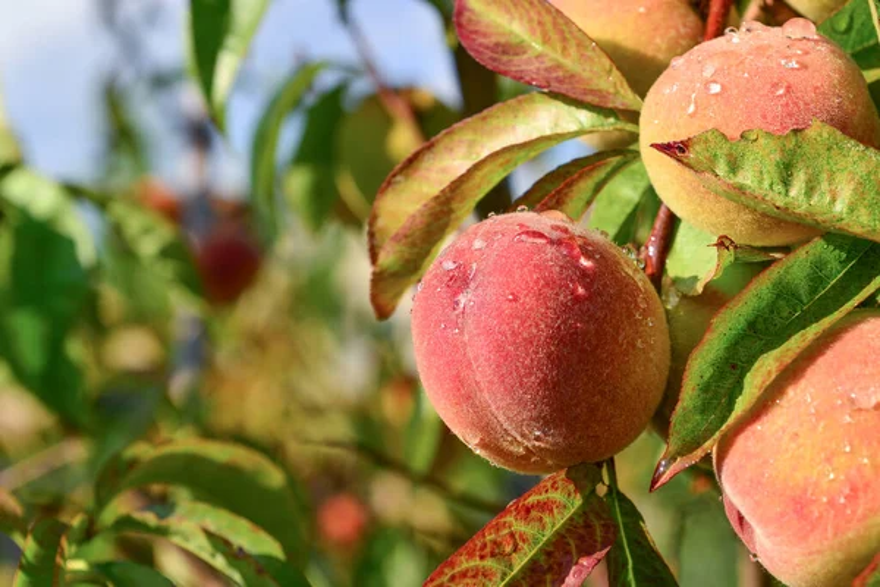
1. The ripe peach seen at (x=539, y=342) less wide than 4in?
yes
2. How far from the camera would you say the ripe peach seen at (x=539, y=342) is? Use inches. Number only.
15.4
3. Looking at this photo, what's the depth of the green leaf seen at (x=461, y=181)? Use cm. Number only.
44.6
